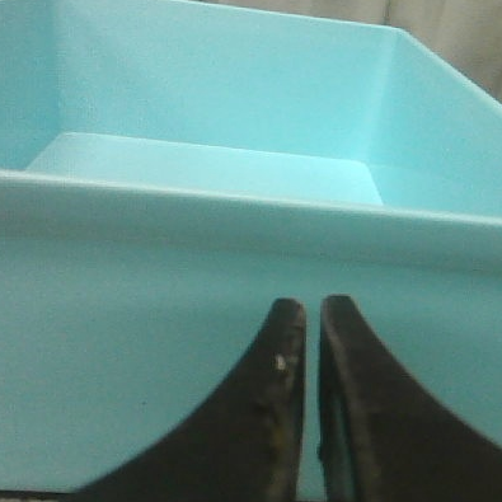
Find the left/right offset of the blue box located at 136,168 relative to the tips of the gripper. Give it in cm. left 10.7
In the approach direction, what's the distance between the fingertips and the blue box located at 136,168 in cm? 28.5
